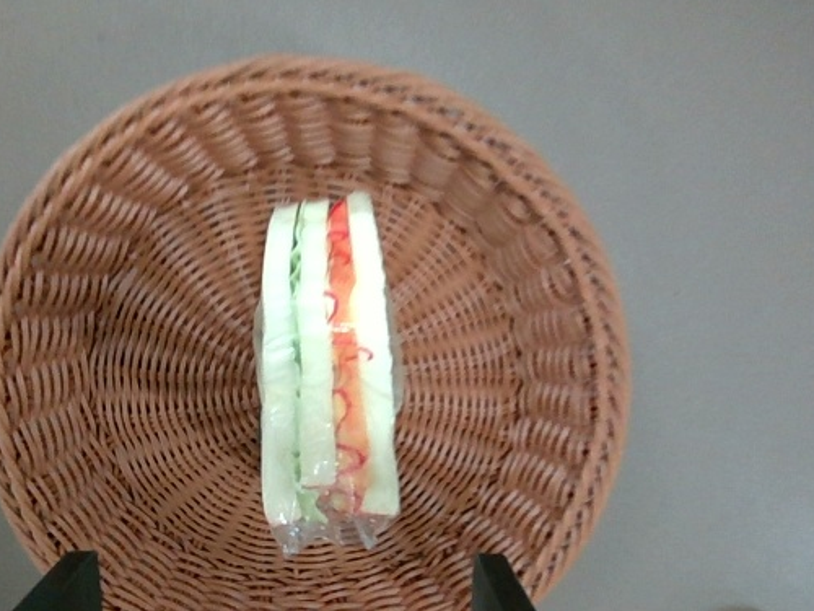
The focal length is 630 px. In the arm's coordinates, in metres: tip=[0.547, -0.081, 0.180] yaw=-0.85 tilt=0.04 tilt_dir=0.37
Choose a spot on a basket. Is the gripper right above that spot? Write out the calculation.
Basket: at (118, 404)
Spot straight below the gripper: (298, 501)
Gap right in the picture ≈ -0.098 m
Gap up in the picture ≈ 0.010 m
Picture right, in the arm's axes = (cos(yaw), sin(yaw)) = (cos(-0.85), sin(-0.85)) = (0.660, -0.751)
Picture up, in the arm's axes = (-sin(yaw), cos(yaw)) = (0.751, 0.660)
Move = gap right × picture right + gap up × picture up = -0.098 × (0.660, -0.751) + 0.010 × (0.751, 0.660) = (-0.057, 0.080) m
Target = tip + move = (0.547, -0.081) + (-0.057, 0.080) = (0.490, -0.001) m
Length of the move = √((-0.057)² + 0.080²) = 0.098 m
Lined up (within 0.02 m)? 0.098 ≥ 0.02, so no
